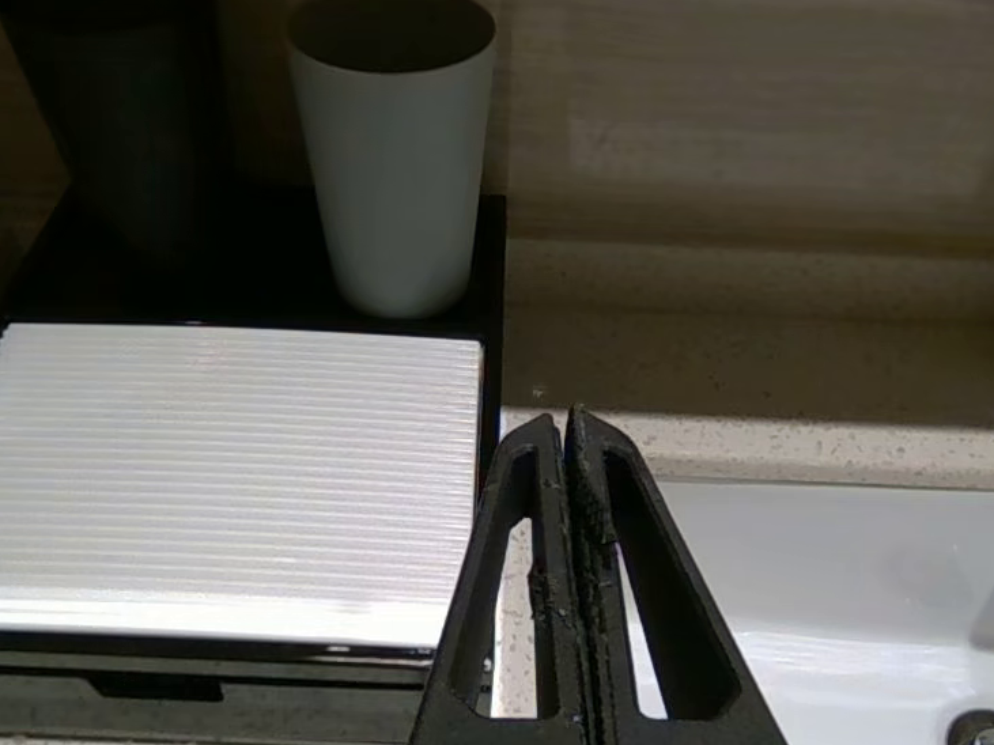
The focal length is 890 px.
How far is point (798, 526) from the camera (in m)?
0.44
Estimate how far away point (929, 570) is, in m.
0.46
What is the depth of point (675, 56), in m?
0.39
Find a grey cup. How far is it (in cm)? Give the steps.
Pixel: (389, 45)
Edge pixels: (307, 153), (483, 153)
Apparent size = 483 − 307 = 176 px
Physical size ≈ 6.6 cm
Depth = focal length × physical size / apparent size = 890 × 6.6 / 176 = 33.4 cm
